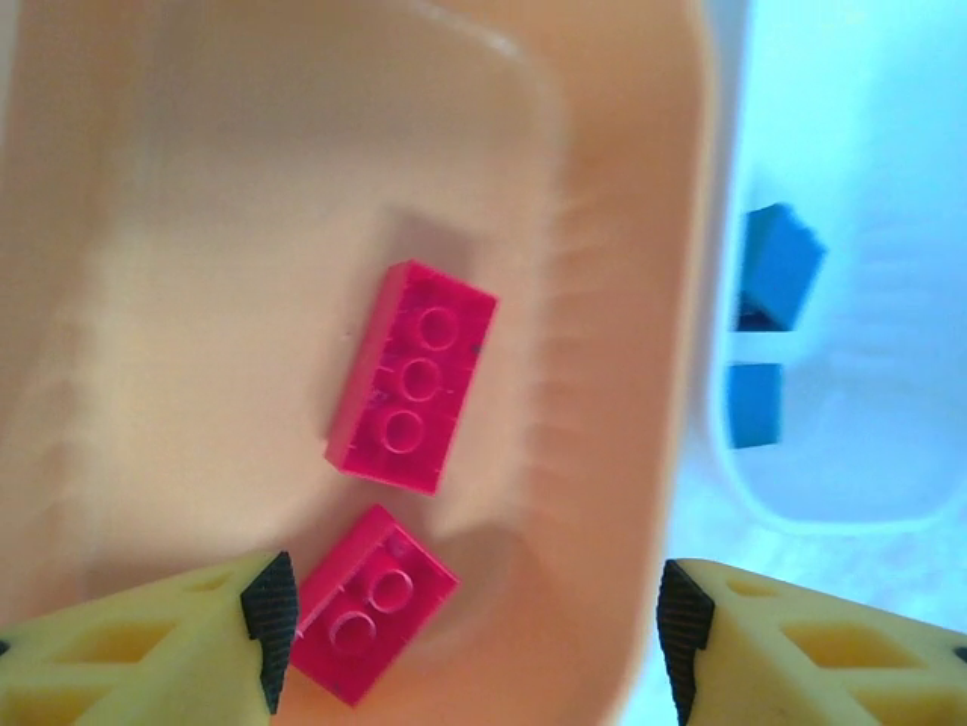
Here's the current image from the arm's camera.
Q1. If a sheet slid horizontally across the camera's lens and covered the red lego @ <395, 424> before the small blue brick @ <753, 384>, which side did it come in from, left or right?
[a] right
[b] left
A1. [b]

Q2. If you widened the canvas to add room next to the red lego @ <395, 424> on the side away from the small blue brick @ <753, 384>, which edge would you extend, left or right?
[a] left
[b] right
A2. [a]

